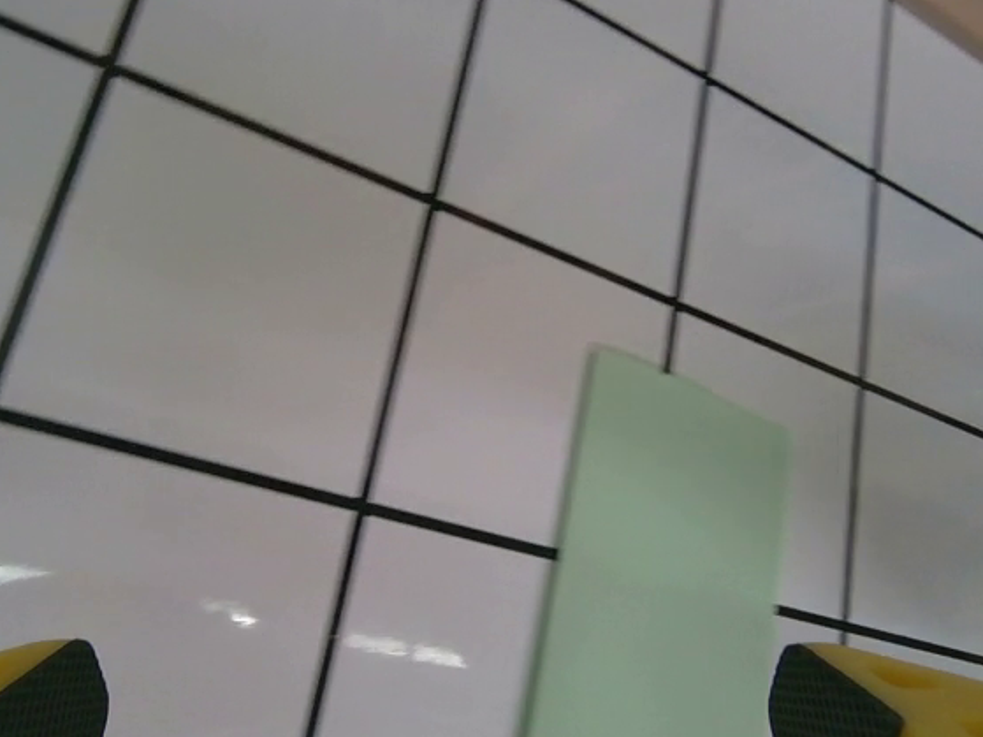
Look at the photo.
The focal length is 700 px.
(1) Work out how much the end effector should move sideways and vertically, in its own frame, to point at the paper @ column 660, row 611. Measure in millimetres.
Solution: 77 millimetres to the right, 90 millimetres down
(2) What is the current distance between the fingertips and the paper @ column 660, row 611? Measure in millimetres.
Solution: ~164 millimetres
